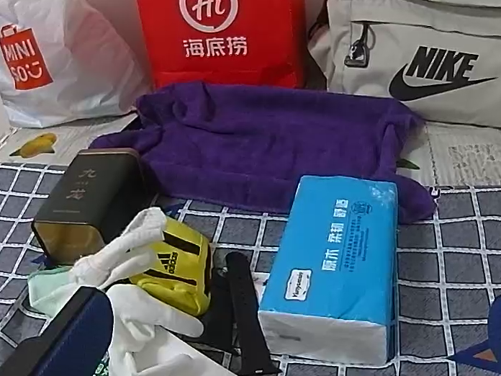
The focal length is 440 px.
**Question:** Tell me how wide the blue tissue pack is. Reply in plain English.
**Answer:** The physical width of the blue tissue pack comes out to 0.090 m.

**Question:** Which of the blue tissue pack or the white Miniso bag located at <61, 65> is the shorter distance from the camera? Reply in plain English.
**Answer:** Measured from the camera, the closer of the blue tissue pack and the white Miniso bag located at <61, 65> is the blue tissue pack.

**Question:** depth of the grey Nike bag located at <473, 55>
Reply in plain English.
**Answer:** The estimated depth of the grey Nike bag located at <473, 55> from the camera is 0.543 m.

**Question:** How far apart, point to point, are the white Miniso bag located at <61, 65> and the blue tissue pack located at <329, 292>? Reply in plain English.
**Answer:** A straight line from the white Miniso bag located at <61, 65> to the blue tissue pack located at <329, 292> would be 0.495 m long.

